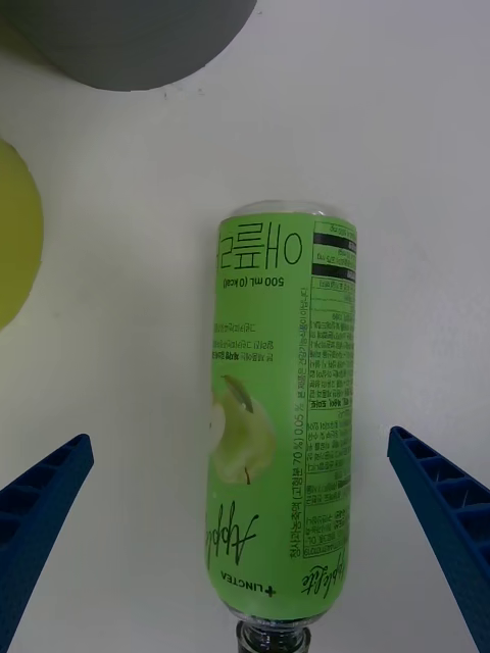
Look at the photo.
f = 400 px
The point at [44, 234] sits twenty-four centimetres from the camera.
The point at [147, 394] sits twenty-two centimetres from the camera.
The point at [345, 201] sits twenty-one centimetres from the camera.
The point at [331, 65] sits twenty-two centimetres from the camera.
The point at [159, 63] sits twenty-one centimetres from the camera.
